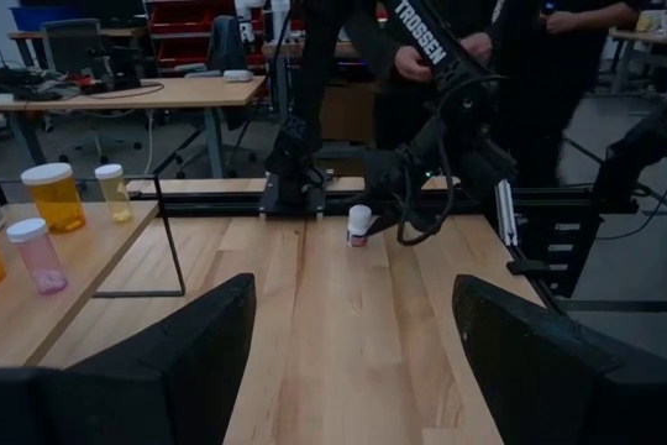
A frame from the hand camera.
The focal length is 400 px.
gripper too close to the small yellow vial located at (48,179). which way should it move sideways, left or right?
right

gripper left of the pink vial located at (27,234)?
no

